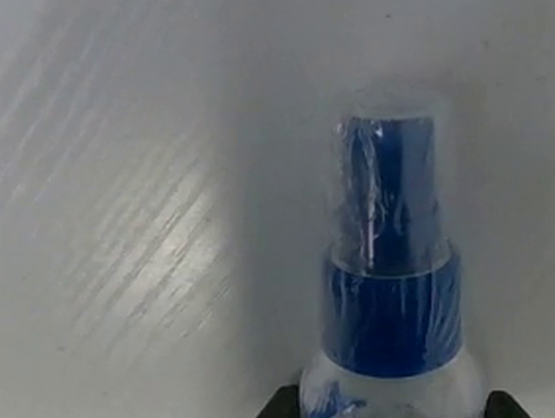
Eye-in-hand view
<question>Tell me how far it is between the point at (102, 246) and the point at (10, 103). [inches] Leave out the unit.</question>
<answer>1.0</answer>
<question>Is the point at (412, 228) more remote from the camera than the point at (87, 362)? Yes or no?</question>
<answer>no</answer>
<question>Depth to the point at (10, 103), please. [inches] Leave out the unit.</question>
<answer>5.1</answer>
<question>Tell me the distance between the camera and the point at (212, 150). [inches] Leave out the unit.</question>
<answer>5.1</answer>
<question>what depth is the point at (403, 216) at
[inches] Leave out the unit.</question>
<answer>4.5</answer>
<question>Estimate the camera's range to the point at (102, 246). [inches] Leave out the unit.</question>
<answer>5.4</answer>
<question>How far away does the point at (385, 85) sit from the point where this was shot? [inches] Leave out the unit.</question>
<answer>4.9</answer>
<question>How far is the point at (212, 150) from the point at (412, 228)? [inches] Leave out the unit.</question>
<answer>1.4</answer>
